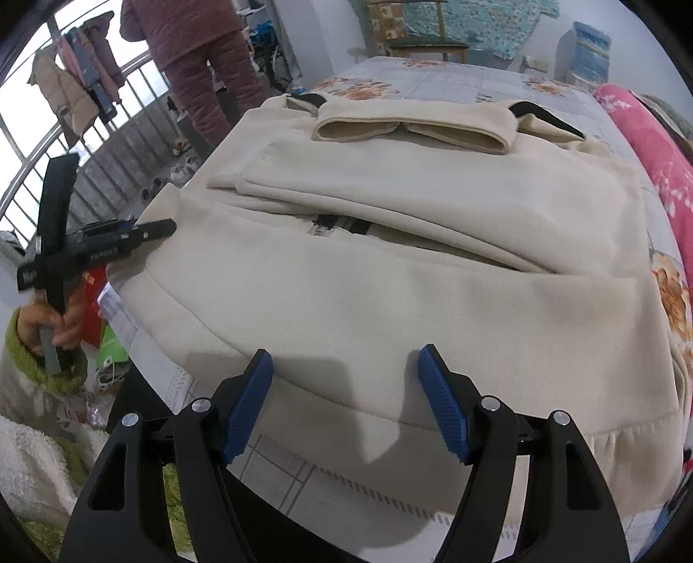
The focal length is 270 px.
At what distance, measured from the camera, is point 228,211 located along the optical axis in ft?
0.678

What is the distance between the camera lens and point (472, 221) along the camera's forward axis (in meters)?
0.137

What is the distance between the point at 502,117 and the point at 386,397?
0.246 metres

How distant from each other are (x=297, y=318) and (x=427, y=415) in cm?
8.3

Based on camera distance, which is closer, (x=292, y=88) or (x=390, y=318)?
(x=390, y=318)

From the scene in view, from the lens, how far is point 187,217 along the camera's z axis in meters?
0.221

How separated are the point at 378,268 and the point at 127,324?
24.4 centimetres

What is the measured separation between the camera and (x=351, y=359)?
12.5cm

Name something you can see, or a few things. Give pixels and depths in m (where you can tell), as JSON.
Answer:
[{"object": "pink quilt", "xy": [649, 142]}, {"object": "bed", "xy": [455, 82], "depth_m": 0.325}]

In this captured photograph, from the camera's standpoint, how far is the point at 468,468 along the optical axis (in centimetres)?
8.6

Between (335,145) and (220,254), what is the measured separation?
141 mm

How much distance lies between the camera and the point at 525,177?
0.149 metres

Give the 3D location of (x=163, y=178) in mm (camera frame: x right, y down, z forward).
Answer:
(-1294, -775, 1478)

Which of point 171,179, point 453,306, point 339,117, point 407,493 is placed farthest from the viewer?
point 171,179

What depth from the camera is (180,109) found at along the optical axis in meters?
1.054

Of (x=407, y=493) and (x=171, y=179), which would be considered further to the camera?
(x=171, y=179)

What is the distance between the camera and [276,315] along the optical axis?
0.145m

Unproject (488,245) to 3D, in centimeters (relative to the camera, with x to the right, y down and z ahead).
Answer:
(8.1, -2.3, 13.3)
